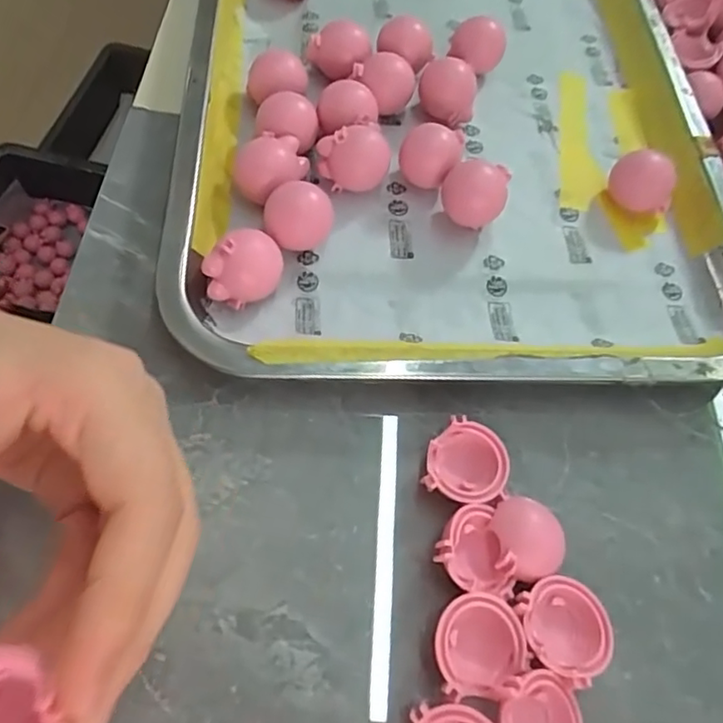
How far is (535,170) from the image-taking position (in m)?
0.303

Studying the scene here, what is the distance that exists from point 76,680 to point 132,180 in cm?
22.0

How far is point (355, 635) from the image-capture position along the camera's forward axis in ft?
0.674

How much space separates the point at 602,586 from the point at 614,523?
0.024 meters

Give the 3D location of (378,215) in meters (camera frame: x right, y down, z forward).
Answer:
(0.008, -0.069, 0.278)

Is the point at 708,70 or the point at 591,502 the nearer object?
the point at 591,502

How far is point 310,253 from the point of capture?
264 mm

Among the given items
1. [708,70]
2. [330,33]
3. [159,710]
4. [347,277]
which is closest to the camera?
[159,710]

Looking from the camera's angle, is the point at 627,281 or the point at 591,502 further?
the point at 627,281

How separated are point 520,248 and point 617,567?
0.141 meters

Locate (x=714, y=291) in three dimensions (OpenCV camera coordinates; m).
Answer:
(0.163, -0.033, 0.274)

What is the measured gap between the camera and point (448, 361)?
0.230m

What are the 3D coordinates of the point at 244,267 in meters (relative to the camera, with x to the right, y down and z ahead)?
(-0.046, -0.038, 0.235)

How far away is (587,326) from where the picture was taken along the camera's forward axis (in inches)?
10.51

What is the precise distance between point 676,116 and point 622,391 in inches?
6.31

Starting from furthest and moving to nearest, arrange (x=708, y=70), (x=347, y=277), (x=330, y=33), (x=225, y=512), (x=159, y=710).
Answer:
1. (x=708, y=70)
2. (x=330, y=33)
3. (x=347, y=277)
4. (x=225, y=512)
5. (x=159, y=710)

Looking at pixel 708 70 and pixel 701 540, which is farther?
pixel 708 70

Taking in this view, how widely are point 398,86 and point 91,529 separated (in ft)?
0.779

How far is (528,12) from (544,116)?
106mm

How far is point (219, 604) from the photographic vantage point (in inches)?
8.11

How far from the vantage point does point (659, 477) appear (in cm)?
24.1

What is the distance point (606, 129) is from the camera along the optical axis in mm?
325

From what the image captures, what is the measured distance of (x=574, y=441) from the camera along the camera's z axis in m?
0.242
